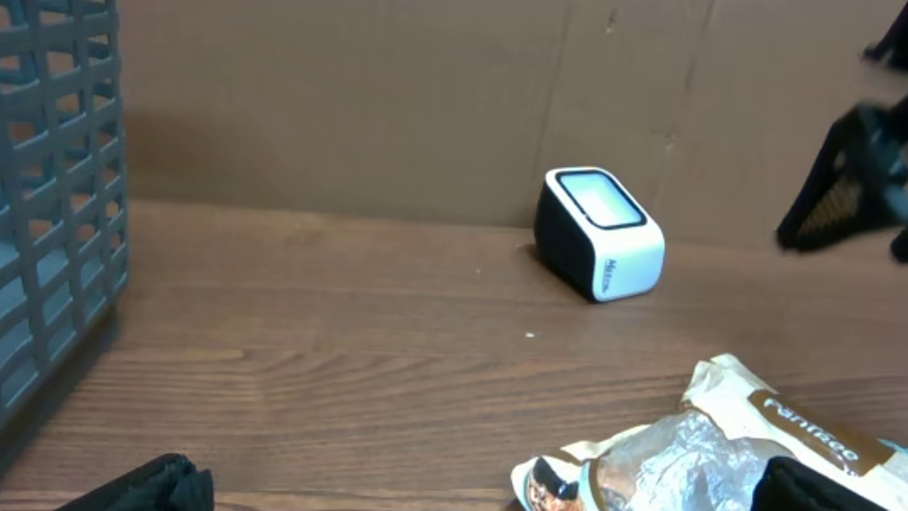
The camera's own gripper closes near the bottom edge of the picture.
Looking down the gripper's axis, the fingertips are behind the white barcode scanner by 39.6 centimeters.
The TCP must translate sideways to align with the white barcode scanner, by 12.2 centimeters to the right.
